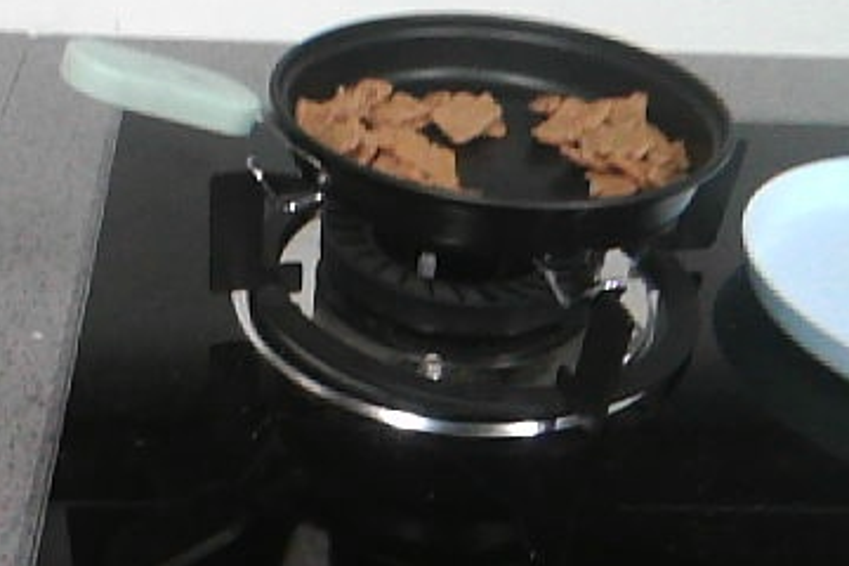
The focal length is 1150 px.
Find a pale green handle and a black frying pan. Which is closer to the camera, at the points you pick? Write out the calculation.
Pale green handle: at (159, 86), depth ≈ 35.2 cm
Black frying pan: at (501, 159), depth ≈ 42.4 cm
Comparison: 35.2 < 42.4
Answer: pale green handle
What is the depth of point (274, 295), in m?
0.438
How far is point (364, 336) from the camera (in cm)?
42.7
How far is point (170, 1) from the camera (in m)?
0.673
